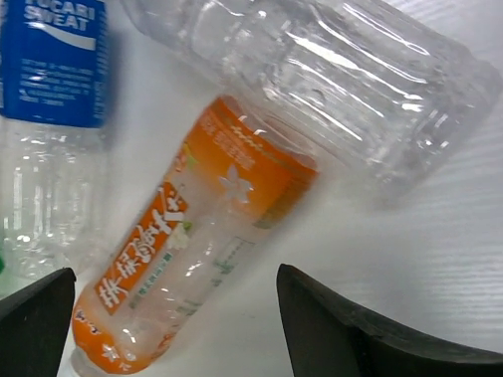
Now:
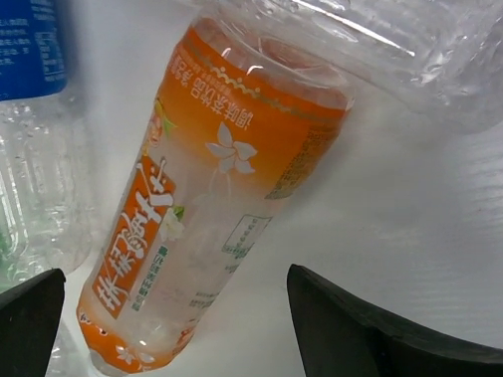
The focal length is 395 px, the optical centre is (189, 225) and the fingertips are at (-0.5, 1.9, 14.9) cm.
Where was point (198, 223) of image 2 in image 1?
[199, 237]
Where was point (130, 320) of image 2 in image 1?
[124, 318]
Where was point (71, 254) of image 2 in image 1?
[76, 261]
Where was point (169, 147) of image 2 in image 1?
[189, 177]
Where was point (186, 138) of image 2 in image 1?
[204, 172]
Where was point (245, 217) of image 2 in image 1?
[235, 238]
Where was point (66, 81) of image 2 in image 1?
[105, 121]
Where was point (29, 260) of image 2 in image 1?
[42, 258]
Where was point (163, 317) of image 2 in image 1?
[153, 318]
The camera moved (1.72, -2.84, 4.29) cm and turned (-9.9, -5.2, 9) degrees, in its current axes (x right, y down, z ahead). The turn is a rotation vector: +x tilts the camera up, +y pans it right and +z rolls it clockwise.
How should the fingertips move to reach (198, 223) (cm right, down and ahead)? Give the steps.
Match in image 1: (199, 237)
Lens distortion: small
Without the rotation = (199, 237) rotated by (9.9, 5.2, -9) degrees = (232, 164)
Parallax in y = 164 − 223 = -59 px
Pixels from centre = 164 − 225 = -61 px
Depth = (focal length × move down − pixels from centre × move ahead) / parallax = (395 × (-2.84) − (-61) × 4.29) / (-59) = (-1121.8 − (-261.69)) / (-59) = -860.11 / (-59) = 14.6 cm
Right of the camera = (x − centre x) × depth / focal length = (198 − 189) × 14.6 / 395 = 0.3 cm
Down from the camera = (y − centre y) × depth / focal length = (223 − 225) × 14.6 / 395 = -0.1 cm
From the fingertips = (right, down, depth) − fingertips = (0.3, -0.1, 14.6) − (-0.5, 1.9, 14.9) = (0.8, -2.0, -0.3) cm
Would closing now pinch that exact spot? maybe
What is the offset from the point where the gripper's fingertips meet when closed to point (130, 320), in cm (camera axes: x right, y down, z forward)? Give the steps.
Match in image 1: (124, 318)
Lens distortion: small
Without the rotation = (124, 318) rotated by (9.9, 5.2, -9) degrees = (171, 254)
Parallax in y = 254 − 320 = -66 px
Pixels from centre = 254 − 225 = 29 px
Depth = (focal length × move down − pixels from centre × move ahead) / parallax = (395 × (-2.84) − 29 × 4.29) / (-66) = (-1121.8 − 124.41) / (-66) = -1246.21 / (-66) = 18.9 cm
Right of the camera = (x − centre x) × depth / focal length = (130 − 189) × 18.9 / 395 = -2.8 cm
Down from the camera = (y − centre y) × depth / focal length = (320 − 225) × 18.9 / 395 = 4.5 cm
From the fingertips = (right, down, depth) − fingertips = (-2.8, 4.5, 18.9) − (-0.5, 1.9, 14.9) = (-2.3, 2.6, 4.0) cm
Would closing now pinch that exact spot? no
